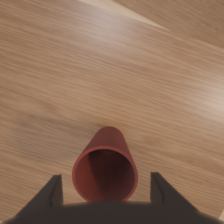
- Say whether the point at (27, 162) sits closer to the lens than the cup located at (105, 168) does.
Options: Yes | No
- No
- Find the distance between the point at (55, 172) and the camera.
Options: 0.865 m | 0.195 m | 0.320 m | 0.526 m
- 0.320 m
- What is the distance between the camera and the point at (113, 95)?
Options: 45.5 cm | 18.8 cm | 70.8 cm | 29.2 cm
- 29.2 cm
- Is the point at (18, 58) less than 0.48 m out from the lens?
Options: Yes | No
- Yes
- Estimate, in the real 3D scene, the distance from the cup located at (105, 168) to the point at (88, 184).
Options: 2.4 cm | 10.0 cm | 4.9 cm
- 4.9 cm
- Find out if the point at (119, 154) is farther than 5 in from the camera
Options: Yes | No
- Yes
